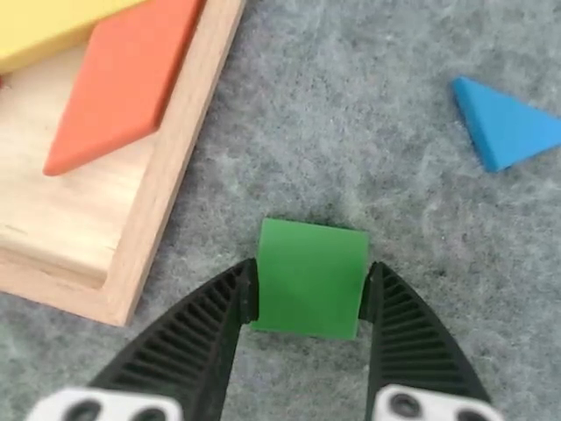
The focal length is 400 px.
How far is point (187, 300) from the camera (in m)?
0.103
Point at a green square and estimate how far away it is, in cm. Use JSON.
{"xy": [312, 276], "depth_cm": 12.9}
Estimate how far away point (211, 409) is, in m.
0.084
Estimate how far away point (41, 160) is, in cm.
13.3
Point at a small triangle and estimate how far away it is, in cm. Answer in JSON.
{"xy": [508, 132], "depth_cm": 13.6}
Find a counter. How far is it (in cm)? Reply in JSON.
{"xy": [368, 114], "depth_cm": 14.1}
